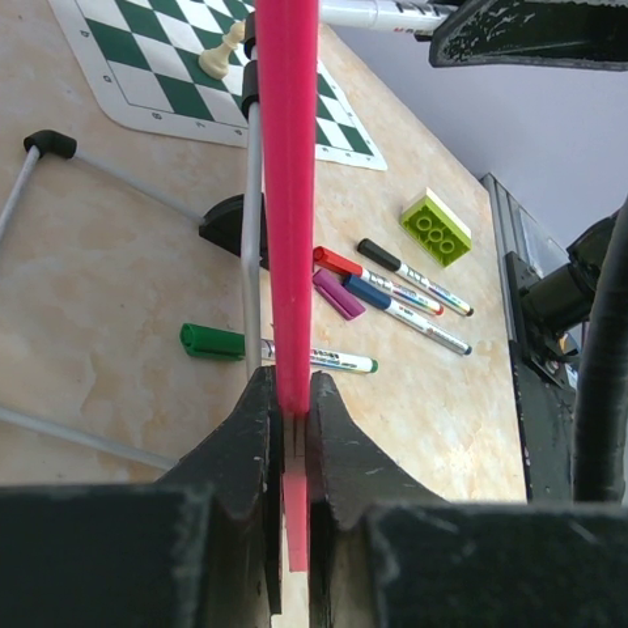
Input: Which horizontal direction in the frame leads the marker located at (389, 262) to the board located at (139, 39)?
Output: left
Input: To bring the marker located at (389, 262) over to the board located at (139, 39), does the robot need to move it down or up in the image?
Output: up
